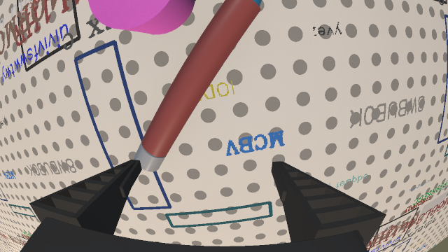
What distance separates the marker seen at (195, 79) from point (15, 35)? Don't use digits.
Eighteen centimetres.
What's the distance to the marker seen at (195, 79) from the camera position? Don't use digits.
Ten centimetres.
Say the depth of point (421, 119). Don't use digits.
Thirteen centimetres.
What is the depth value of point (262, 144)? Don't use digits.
Thirteen centimetres.
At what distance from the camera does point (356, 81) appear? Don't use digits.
Twelve centimetres.
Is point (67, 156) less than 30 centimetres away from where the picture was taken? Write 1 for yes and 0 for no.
1
